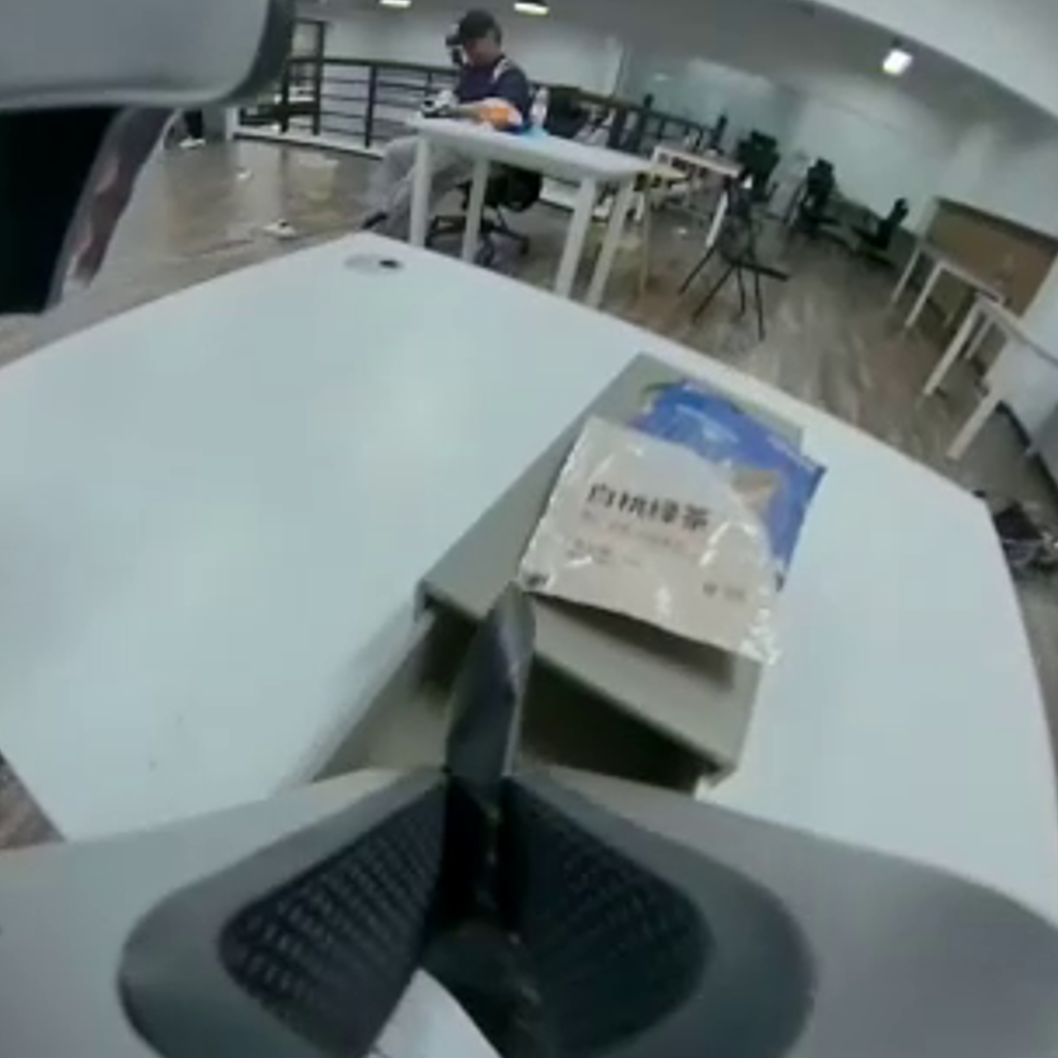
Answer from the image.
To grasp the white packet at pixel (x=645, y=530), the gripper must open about 8.6 centimeters.
